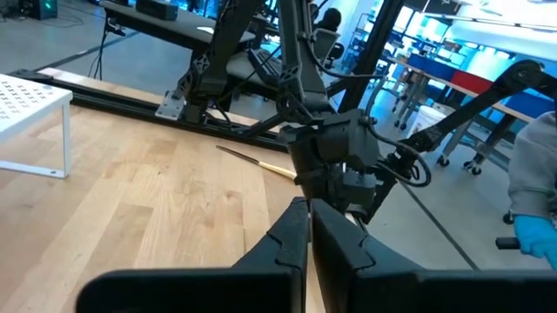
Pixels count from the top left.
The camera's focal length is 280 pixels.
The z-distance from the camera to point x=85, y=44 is 11 ft.
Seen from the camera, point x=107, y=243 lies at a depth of 1 ft.
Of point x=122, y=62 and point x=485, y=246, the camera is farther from point x=122, y=62.
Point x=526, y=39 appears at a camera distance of 12 ft.
